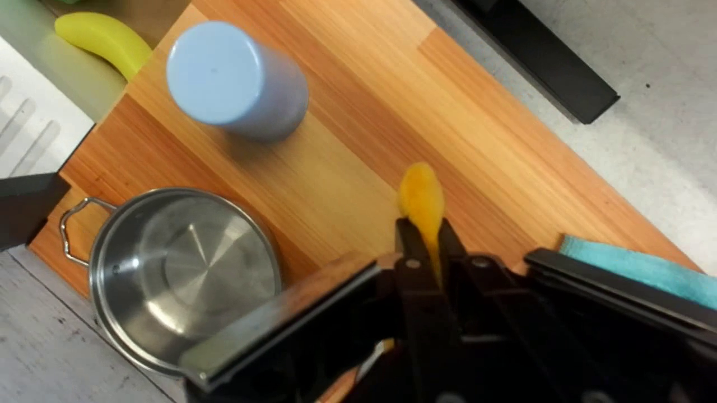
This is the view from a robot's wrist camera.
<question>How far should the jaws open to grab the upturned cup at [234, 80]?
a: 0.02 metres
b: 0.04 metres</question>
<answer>b: 0.04 metres</answer>
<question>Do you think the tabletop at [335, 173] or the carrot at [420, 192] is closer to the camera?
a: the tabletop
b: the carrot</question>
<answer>b: the carrot</answer>
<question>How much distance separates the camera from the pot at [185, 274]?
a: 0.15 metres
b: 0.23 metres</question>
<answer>b: 0.23 metres</answer>
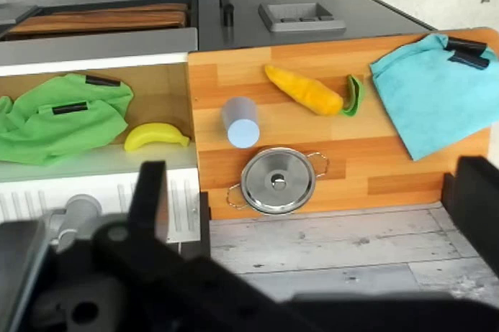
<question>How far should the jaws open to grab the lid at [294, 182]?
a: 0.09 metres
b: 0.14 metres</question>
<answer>a: 0.09 metres</answer>
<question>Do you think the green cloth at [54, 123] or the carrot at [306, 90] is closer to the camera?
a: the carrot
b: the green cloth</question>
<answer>a: the carrot</answer>
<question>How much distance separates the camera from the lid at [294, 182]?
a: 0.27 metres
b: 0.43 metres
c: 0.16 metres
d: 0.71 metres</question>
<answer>d: 0.71 metres</answer>
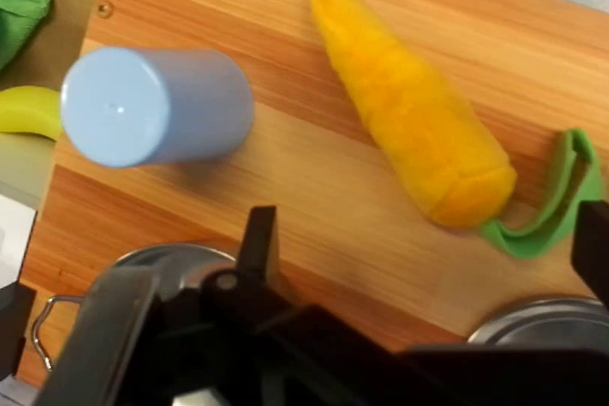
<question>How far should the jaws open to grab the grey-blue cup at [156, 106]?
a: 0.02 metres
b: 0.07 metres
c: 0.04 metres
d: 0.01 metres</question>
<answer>c: 0.04 metres</answer>
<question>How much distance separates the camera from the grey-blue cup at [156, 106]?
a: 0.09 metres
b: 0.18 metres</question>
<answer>b: 0.18 metres</answer>
